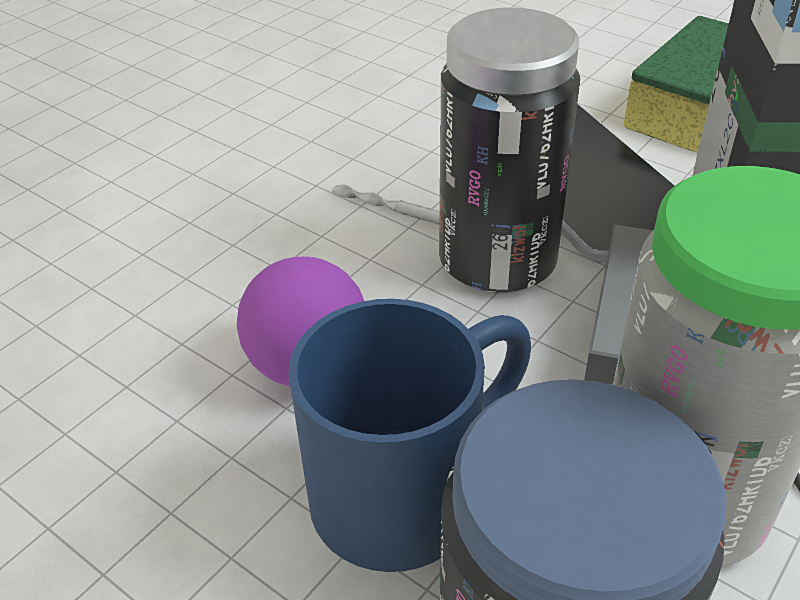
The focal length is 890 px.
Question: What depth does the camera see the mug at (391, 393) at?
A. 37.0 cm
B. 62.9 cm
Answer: A

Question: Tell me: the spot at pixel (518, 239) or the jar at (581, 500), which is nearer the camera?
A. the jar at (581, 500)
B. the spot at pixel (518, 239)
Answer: A

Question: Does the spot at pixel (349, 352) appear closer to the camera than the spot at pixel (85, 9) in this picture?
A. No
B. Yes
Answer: B

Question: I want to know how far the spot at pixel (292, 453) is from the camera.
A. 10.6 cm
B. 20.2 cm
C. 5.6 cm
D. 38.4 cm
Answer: D

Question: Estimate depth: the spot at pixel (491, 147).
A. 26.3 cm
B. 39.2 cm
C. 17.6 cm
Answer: B

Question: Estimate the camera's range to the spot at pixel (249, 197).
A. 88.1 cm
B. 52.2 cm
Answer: B

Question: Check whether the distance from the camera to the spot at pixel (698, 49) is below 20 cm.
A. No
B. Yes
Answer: A

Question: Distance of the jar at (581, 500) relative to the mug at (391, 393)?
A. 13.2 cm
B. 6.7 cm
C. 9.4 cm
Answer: A

